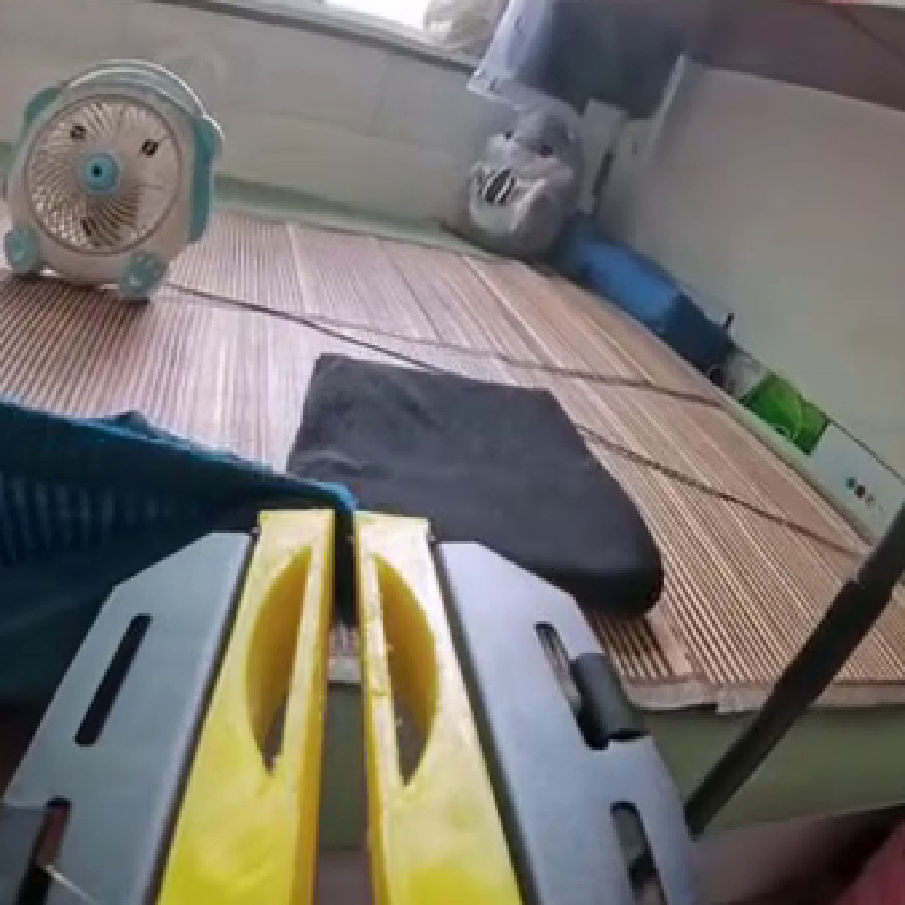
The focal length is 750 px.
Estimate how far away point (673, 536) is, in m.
0.818
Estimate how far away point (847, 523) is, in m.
0.983
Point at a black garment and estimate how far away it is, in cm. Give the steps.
Pixel: (499, 467)
Endpoints: (310, 386), (652, 539)
Size in the image = √((652 - 310)² + (539 - 386)²) = 375 px
Physical size ≈ 37.9 cm
Depth = focal length · physical size / size in the image = 750 · 37.9 / 375 = 75.8 cm
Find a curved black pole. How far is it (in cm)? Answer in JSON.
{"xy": [847, 619], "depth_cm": 35.9}
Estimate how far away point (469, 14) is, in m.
1.796
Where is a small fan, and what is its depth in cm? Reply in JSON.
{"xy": [108, 180], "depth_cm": 92.3}
